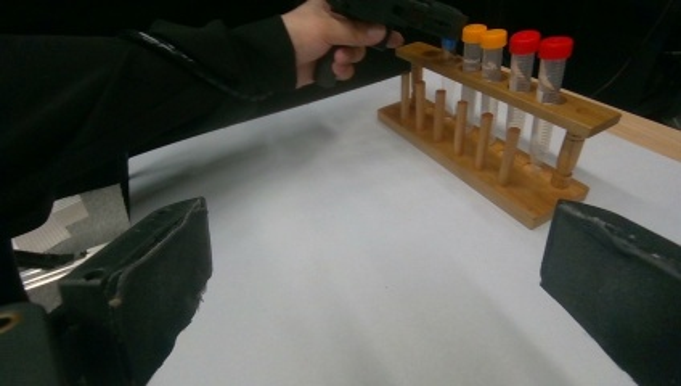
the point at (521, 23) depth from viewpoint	136.0cm
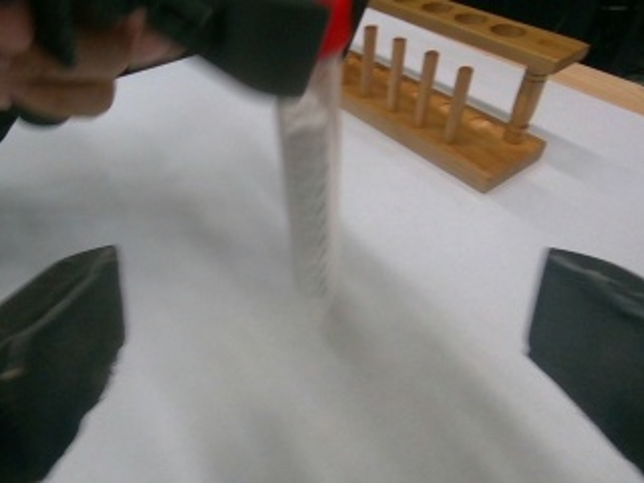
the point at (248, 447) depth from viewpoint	19.4cm
